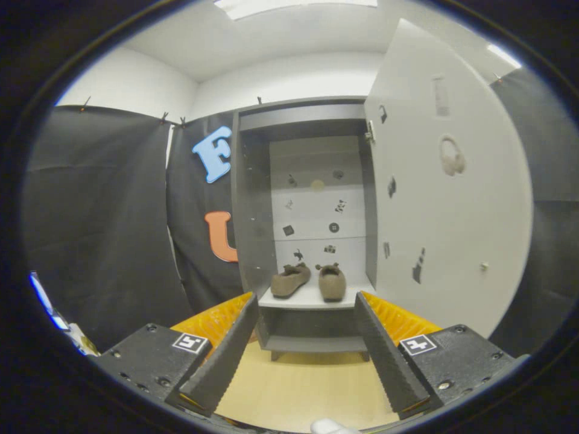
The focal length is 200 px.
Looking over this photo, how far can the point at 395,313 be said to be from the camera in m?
0.103

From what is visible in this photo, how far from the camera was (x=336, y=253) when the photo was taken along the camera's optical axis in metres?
0.733

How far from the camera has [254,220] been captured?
0.638 metres

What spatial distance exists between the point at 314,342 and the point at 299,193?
0.658 metres

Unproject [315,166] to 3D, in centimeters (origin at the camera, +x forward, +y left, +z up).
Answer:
(74.4, -9.7, 22.9)

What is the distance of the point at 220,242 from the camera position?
1.061 m

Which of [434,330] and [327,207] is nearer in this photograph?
[434,330]

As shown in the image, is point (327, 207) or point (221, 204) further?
point (221, 204)

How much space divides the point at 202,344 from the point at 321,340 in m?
0.716

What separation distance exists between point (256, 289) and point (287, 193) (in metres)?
0.421

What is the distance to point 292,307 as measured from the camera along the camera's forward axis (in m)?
0.536

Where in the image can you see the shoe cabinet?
(252,199)

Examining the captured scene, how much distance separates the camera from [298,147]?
0.756 m

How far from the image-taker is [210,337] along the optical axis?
8.6 cm

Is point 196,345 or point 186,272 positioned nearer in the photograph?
point 196,345

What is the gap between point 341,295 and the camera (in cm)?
51.9

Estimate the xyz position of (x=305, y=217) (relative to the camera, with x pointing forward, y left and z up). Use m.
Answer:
(0.751, -0.060, -0.004)

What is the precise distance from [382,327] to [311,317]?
0.738m
